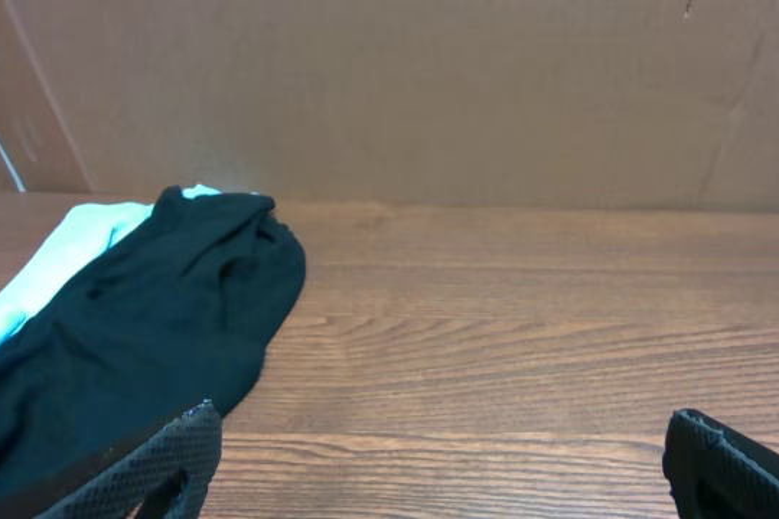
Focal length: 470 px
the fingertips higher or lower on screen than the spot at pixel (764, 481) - higher
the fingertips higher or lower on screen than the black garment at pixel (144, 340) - lower
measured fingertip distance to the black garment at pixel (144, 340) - 31.2 centimeters
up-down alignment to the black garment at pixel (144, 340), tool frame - 12.1 centimeters down
